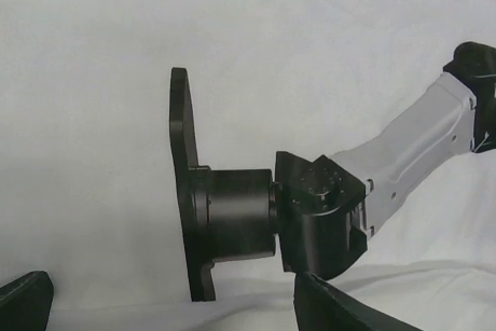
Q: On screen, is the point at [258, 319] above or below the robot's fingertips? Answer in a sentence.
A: The point at [258, 319] appears below the robot's fingertips in the shot.
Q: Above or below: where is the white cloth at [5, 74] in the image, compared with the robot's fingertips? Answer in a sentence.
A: The white cloth at [5, 74] appears above the robot's fingertips in the image.
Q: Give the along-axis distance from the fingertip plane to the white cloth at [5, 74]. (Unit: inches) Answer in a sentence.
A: Along where the gripper points, the separation between its tips and the white cloth at [5, 74] is 1.9 inches.
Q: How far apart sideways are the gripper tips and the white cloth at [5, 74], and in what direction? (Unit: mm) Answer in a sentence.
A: Taken left-right from the claw, the white cloth at [5, 74] is located 55 millimeters left.
